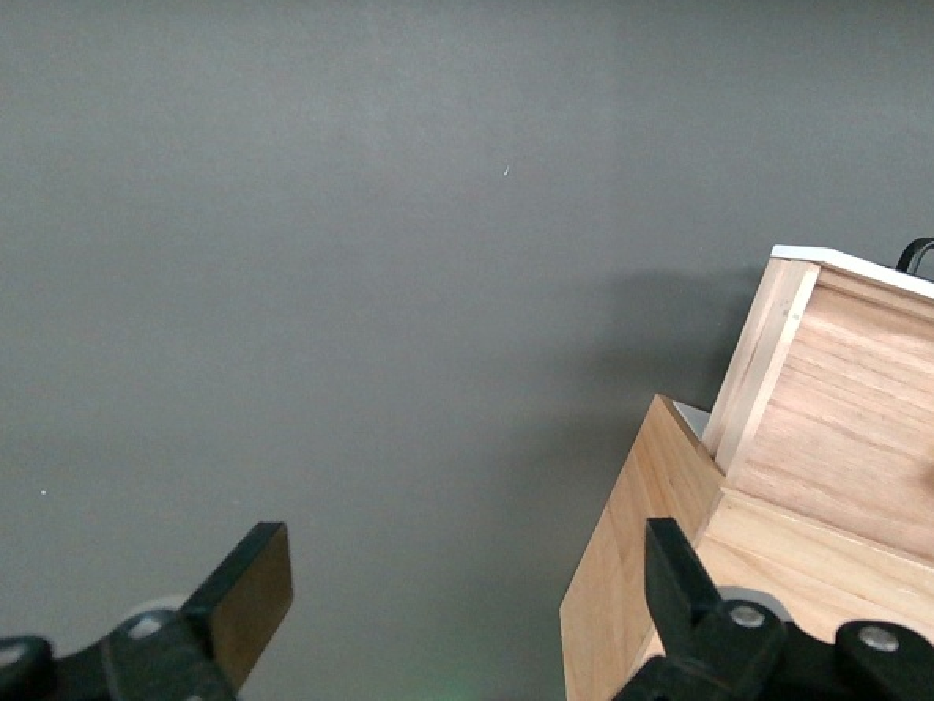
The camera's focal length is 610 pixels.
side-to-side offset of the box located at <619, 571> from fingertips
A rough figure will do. 10 centimeters right
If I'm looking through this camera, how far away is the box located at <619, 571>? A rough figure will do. 51 centimeters
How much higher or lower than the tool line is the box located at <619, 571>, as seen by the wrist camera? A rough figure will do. 17 centimeters down
